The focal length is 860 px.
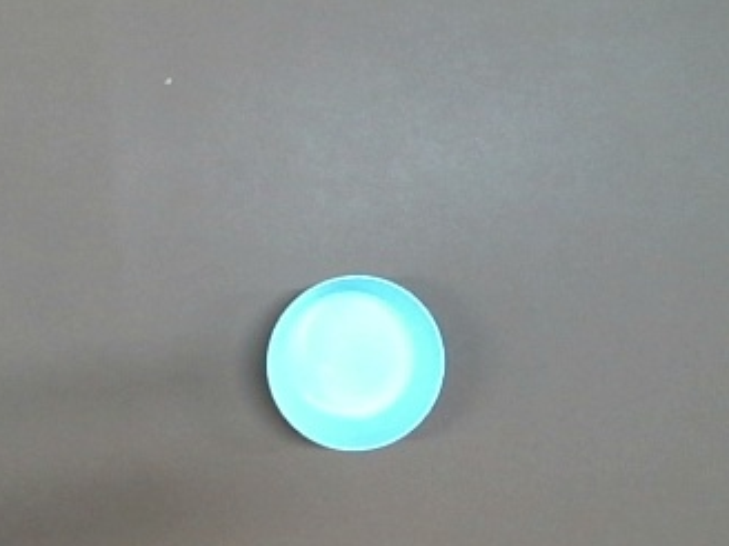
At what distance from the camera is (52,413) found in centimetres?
59.9

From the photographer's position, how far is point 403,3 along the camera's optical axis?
61.7cm

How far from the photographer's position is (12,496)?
598mm

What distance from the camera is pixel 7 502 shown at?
0.597 metres

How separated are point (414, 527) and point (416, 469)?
0.044 metres

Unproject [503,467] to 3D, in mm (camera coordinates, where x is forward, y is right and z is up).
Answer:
(639, 100, -143)

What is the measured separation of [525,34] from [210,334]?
0.989 feet

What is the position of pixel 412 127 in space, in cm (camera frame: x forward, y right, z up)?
(62.2, 3.1, 10.0)

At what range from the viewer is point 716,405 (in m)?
0.655

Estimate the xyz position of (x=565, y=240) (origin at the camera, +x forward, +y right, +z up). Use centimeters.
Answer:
(63.7, 13.9, 2.1)

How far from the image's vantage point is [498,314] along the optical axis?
0.634 meters

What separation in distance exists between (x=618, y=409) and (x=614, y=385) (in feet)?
0.060

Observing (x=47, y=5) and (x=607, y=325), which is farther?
(x=607, y=325)

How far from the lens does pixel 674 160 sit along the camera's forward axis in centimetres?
64.4

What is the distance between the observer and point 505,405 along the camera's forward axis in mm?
638

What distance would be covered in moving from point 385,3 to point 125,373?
0.317m

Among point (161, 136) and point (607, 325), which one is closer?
point (161, 136)

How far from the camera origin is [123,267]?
0.602 metres

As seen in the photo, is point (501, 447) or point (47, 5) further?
point (501, 447)

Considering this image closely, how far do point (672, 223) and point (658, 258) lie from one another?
0.026 metres

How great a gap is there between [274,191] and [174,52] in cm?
11.9
